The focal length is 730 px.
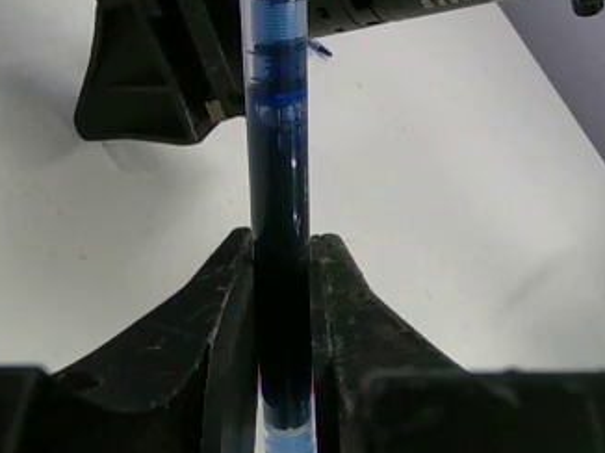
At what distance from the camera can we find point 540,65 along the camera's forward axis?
78.3 centimetres

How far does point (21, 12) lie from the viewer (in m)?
0.339

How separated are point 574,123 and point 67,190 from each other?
55.6cm

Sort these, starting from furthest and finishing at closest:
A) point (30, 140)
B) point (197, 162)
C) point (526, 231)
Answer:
point (526, 231)
point (197, 162)
point (30, 140)

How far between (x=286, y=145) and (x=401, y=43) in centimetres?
47.3

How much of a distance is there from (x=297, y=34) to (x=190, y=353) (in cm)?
4.9

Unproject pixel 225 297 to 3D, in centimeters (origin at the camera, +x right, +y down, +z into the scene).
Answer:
(-1.1, 1.0, 10.7)

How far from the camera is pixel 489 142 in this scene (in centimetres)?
58.3

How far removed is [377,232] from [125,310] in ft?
0.588

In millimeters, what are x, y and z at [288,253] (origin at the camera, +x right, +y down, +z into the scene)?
(-2, 4, 120)

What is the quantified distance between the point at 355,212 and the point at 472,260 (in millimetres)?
105

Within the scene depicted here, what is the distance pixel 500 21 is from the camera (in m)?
0.713

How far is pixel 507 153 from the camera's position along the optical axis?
0.593 metres

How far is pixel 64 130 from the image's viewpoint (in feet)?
1.071

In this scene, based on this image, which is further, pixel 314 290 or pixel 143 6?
pixel 143 6

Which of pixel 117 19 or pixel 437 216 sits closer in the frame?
pixel 117 19

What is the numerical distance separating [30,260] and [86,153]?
61 mm

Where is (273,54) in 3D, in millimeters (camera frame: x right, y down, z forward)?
(-4, -25, 106)

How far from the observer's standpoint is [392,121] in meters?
0.503

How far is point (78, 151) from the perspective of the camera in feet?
1.074

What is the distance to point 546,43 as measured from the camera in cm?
77.1

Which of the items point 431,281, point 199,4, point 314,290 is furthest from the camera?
point 431,281

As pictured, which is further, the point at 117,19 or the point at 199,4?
the point at 117,19
